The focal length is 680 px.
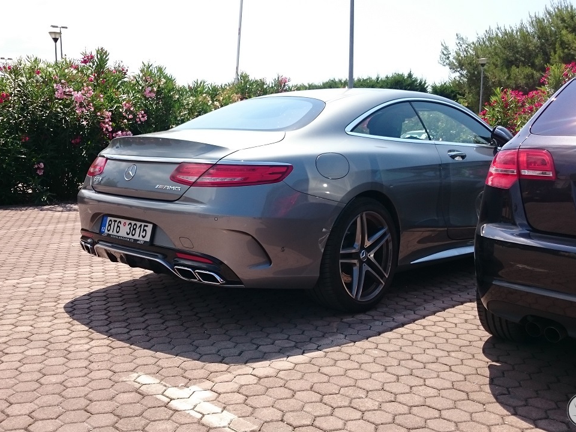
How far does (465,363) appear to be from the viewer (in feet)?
12.3

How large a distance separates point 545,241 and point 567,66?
15167 mm

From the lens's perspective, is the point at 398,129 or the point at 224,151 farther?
the point at 398,129

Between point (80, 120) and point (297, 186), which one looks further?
point (80, 120)

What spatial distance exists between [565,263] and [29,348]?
2927 mm

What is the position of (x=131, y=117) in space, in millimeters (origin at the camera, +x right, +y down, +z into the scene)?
(-2918, -1831, 12637)

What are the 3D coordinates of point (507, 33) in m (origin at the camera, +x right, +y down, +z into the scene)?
(15.97, -13.28, 49.87)

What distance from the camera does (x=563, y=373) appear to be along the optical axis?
3.64m

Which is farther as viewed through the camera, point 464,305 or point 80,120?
point 80,120

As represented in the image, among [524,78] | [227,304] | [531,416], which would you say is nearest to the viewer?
[531,416]

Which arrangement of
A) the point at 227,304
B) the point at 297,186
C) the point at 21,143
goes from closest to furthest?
1. the point at 297,186
2. the point at 227,304
3. the point at 21,143

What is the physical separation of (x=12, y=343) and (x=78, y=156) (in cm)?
824

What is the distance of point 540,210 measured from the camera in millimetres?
3315

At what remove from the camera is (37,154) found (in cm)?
1143

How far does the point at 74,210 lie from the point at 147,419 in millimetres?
8344

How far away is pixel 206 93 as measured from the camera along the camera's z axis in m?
15.6

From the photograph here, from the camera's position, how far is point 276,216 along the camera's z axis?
3.95 m

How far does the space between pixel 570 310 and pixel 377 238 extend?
1637mm

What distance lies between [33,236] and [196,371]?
535 cm

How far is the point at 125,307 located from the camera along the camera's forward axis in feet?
15.7

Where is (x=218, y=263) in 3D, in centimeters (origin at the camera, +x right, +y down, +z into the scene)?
(-41, 27, 396)

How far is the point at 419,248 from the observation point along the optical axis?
497 centimetres

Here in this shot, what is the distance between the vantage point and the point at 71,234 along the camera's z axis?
27.5 ft
